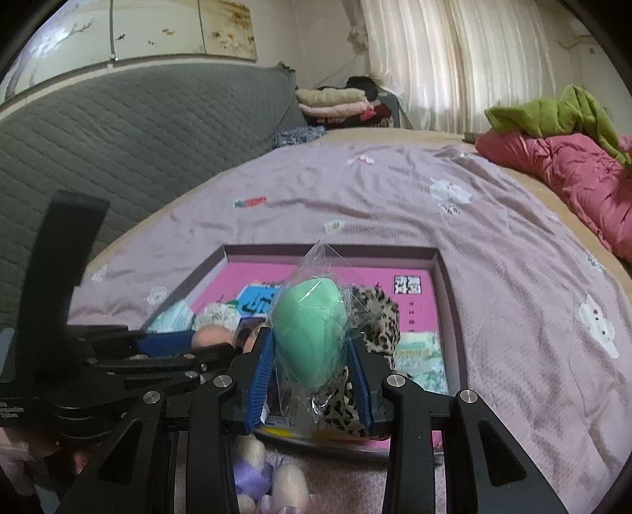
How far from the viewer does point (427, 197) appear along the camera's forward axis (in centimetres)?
41.2

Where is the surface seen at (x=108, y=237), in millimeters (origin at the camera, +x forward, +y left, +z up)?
(495, 559, 94)

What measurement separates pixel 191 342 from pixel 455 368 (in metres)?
0.204

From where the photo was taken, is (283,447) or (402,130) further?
(402,130)

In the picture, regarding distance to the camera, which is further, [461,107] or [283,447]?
[461,107]

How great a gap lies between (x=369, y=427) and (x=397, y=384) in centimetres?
1.8

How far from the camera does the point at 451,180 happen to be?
0.472 m

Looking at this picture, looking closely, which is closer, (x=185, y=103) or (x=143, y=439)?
(x=143, y=439)

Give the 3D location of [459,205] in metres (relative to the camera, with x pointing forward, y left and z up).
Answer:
(0.373, -0.268, 0.119)

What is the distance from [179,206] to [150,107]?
41.9 centimetres

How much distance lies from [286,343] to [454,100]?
9.245ft

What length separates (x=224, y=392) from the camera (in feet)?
0.227

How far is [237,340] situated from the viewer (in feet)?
0.552

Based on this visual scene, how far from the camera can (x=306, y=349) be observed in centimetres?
11.2

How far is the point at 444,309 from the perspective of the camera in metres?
0.206

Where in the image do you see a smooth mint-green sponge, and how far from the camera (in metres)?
(311, 336), 0.111 metres

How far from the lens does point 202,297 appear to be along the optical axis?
29.7cm

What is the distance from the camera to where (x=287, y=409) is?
0.123 meters
